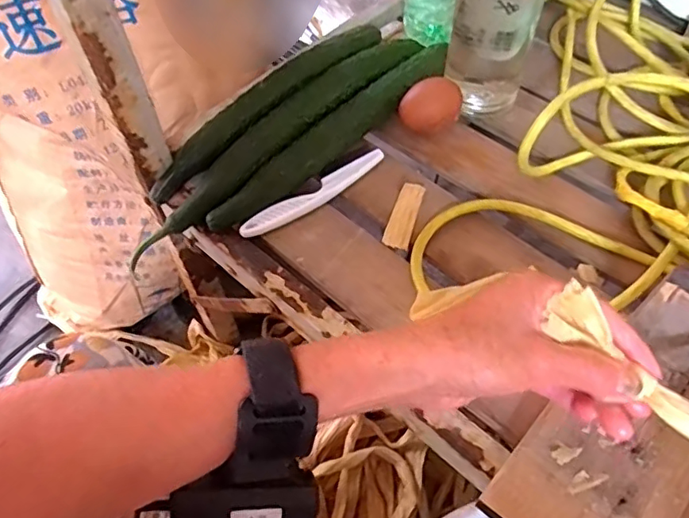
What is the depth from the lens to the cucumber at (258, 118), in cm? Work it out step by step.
Edges: (131, 268), (416, 43)
Actual span across the line of sight: about 30.8 cm
Span in pixels = sqrt((416 - 131)^2 + (268 - 43)^2) = 363 px
Focal length: about 570 px
Depth = focal length * actual span / span in pixels = 570 * 30.8 / 363 = 48.4 cm
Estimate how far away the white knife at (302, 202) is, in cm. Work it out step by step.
Edges: (240, 235), (383, 156)
Actual span across the line of sight: about 13.3 cm
Span in pixels = sqrt((383 - 240)^2 + (235 - 156)^2) = 163 px
Depth = focal length * actual span / span in pixels = 570 * 13.3 / 163 = 46.5 cm
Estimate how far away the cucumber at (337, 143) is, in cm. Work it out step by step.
Edges: (211, 230), (447, 48)
Actual span across the line of sight: about 25.2 cm
Span in pixels = sqrt((447 - 211)^2 + (230 - 48)^2) = 298 px
Depth = focal length * actual span / span in pixels = 570 * 25.2 / 298 = 48.2 cm
